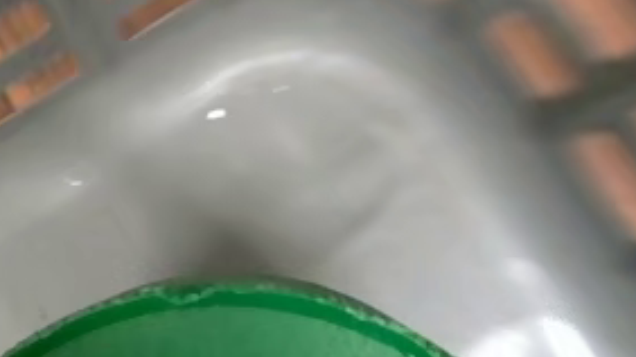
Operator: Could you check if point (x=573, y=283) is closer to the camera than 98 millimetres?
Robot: no
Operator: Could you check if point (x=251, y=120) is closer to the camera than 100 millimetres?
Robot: no
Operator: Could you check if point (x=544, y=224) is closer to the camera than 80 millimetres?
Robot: no
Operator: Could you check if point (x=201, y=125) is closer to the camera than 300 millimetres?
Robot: yes
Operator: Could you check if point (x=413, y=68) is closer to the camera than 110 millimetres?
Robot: no
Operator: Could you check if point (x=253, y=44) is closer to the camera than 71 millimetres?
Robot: no
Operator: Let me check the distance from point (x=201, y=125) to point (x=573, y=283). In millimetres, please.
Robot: 90
